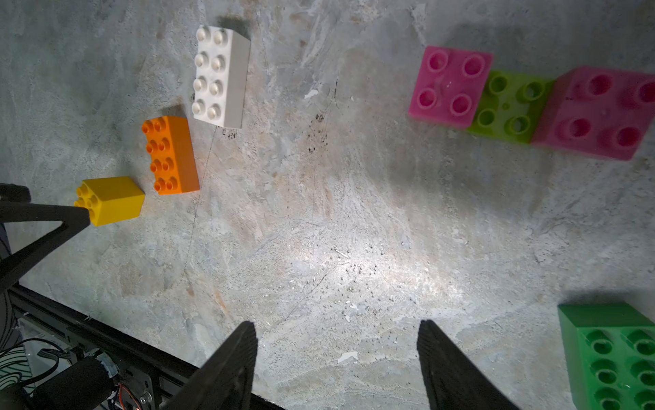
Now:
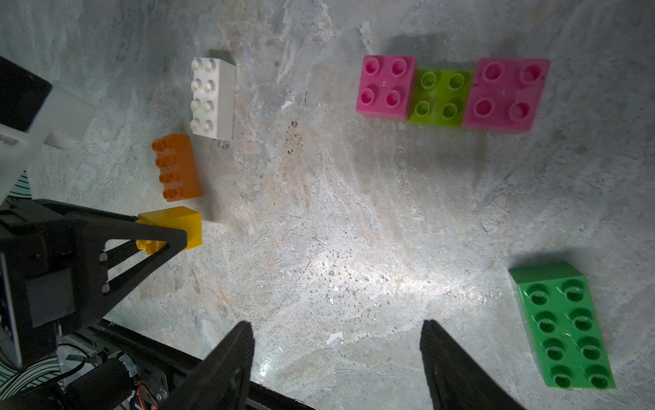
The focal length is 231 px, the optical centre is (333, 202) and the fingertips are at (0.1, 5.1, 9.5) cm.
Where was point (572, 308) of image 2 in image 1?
[637, 359]
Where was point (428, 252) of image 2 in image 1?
[467, 278]
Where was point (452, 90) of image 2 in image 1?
[528, 100]
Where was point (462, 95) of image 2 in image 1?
[540, 108]
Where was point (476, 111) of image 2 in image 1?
[568, 132]
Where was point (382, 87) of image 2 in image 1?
[446, 89]
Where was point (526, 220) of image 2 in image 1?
[587, 255]
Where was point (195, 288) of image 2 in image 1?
[187, 290]
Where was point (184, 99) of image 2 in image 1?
[183, 74]
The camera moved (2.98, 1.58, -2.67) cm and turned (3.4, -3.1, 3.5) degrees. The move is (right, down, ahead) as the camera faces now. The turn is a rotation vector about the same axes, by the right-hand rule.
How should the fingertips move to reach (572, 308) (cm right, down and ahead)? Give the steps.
Match in image 1: (637, 359)
Lens distortion: small
Corrected for the turn = (637, 359) rotated by (-3.4, 3.1, -3.5) degrees = (700, 372)
Shift in x = 700 - 572 = 128 px
Pixels from centre = 700 - 333 = 367 px
Depth = (focal length * move right - pixels from centre * move ahead) / shift = (231 * 2.98 - 367 * (-2.67)) / 128 = (688.38 - (-979.89)) / 128 = 1668.27 / 128 = 13.0 cm
Right of the camera ~ 13.5 cm
Down from the camera ~ 5.6 cm
From the fingertips = (right, down, depth) - fingertips = (13.5, 5.6, 13.0) - (0.1, 5.1, 9.5) = (13.4, 0.5, 3.5) cm
If I closed now, would that point be between the fingertips? no
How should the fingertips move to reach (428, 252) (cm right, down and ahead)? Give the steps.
Match in image 1: (467, 278)
Lens distortion: small
Corrected for the turn = (467, 278) rotated by (-3.4, 3.1, -3.5) degrees = (493, 287)
Shift in x = 493 - 428 = 65 px
Pixels from centre = 493 - 333 = 160 px
Depth = (focal length * move right - pixels from centre * move ahead) / shift = (231 * 2.98 - 160 * (-2.67)) / 65 = (688.38 - (-427.2)) / 65 = 1115.58 / 65 = 17.2 cm
Right of the camera ~ 7.1 cm
Down from the camera ~ 3.5 cm
From the fingertips = (right, down, depth) - fingertips = (7.1, 3.5, 17.2) - (0.1, 5.1, 9.5) = (7.0, -1.6, 7.7) cm
If I closed now, would that point be between the fingertips? no
